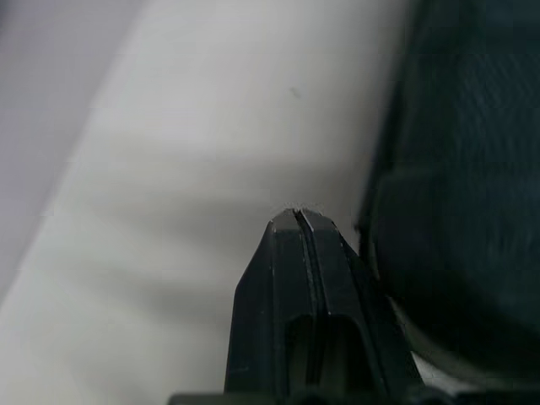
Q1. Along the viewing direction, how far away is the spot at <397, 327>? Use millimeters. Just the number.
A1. 62

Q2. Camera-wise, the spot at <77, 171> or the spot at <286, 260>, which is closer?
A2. spot at <286, 260>

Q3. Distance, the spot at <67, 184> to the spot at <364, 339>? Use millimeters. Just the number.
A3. 138

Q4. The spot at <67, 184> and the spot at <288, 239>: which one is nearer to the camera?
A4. spot at <288, 239>

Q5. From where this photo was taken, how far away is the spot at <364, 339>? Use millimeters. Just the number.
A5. 58

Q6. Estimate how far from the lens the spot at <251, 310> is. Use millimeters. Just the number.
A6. 62

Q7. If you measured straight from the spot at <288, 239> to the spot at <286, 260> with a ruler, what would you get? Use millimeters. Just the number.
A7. 7

